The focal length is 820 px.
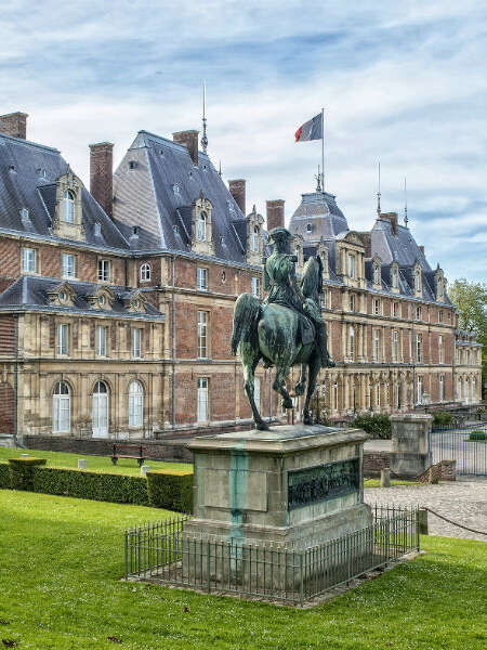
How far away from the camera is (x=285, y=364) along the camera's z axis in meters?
14.2

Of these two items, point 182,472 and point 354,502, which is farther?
point 182,472

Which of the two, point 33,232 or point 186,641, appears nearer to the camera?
point 186,641

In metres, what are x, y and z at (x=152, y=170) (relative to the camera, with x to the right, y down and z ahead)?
(-5.32, -8.97, 47.81)

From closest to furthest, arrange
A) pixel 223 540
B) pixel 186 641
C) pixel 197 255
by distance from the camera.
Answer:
pixel 186 641
pixel 223 540
pixel 197 255

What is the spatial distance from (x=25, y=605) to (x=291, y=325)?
620cm

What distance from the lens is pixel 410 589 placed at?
43.1 ft

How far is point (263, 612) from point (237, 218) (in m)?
43.9

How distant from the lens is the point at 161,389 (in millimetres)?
43969

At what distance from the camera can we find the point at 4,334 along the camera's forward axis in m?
35.8

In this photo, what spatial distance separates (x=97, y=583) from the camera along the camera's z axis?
42.7 ft

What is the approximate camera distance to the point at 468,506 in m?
24.3

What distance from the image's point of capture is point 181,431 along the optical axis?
144ft

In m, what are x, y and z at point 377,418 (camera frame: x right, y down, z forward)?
(7.99, 5.59, 49.12)

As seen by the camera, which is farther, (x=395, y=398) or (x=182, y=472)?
(x=395, y=398)

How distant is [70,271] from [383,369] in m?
36.7

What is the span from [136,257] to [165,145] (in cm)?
894

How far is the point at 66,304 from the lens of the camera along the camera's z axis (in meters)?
37.7

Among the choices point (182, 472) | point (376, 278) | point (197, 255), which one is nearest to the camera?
point (182, 472)

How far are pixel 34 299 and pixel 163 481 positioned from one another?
17806mm

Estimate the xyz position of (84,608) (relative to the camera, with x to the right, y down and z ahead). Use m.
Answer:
(-2.24, 3.99, 11.60)

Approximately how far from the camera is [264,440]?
1318 centimetres

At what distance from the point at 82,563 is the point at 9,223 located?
26800 mm
